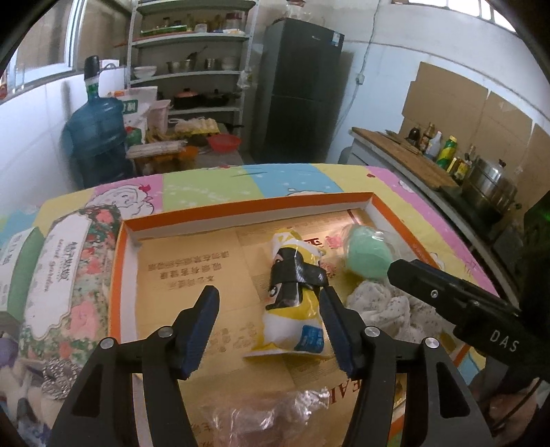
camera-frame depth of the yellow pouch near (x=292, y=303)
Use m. 0.133 m
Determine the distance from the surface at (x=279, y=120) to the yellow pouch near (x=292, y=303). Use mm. 1808 mm
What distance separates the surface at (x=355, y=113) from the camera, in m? 1.579 m
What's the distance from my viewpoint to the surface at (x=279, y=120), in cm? 162.1 cm
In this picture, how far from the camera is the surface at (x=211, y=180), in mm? 291 mm
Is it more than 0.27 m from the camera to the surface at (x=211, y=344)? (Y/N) N
